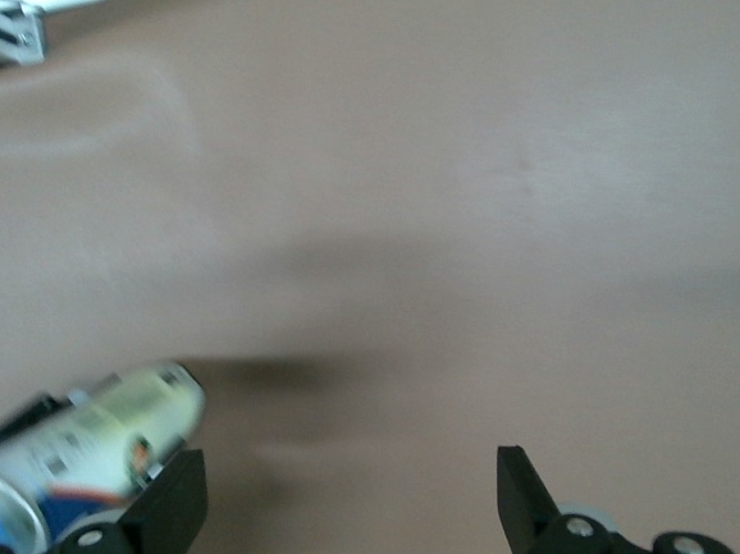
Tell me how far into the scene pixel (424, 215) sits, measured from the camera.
42.3 centimetres or so.
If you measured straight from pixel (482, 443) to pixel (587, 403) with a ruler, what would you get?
~9.8 centimetres
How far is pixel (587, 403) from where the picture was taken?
About 42.3 centimetres from the camera.
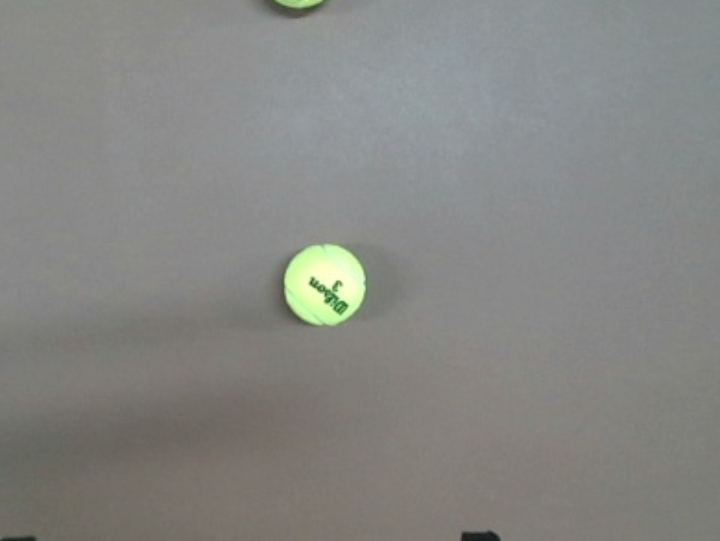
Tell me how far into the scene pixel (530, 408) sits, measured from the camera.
66.8 centimetres or so.
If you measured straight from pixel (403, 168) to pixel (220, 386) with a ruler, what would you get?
~25.5 centimetres
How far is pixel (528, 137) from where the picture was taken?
About 63.8 centimetres from the camera.
